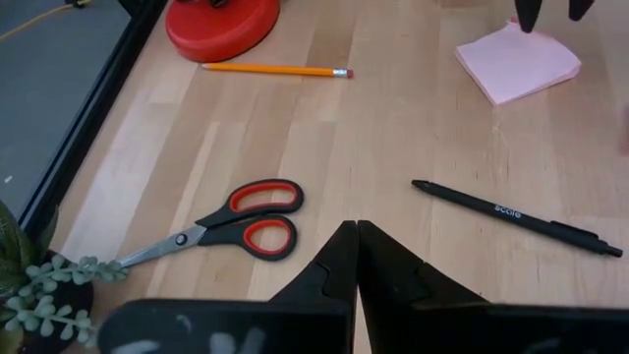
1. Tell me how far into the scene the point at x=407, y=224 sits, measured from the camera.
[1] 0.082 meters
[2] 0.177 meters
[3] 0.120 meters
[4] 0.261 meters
4
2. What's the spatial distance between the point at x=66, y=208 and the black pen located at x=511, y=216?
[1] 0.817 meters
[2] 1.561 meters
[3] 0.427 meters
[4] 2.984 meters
3
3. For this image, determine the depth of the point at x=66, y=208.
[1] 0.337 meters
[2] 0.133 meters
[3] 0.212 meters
1
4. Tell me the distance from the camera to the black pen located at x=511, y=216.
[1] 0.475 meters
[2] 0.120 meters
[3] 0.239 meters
3
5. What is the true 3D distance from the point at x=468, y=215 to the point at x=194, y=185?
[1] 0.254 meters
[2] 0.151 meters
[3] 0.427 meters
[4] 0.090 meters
1
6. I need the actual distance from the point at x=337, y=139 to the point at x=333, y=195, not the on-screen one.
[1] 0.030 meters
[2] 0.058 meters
2
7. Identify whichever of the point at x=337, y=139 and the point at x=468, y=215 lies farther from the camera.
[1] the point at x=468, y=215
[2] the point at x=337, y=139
2
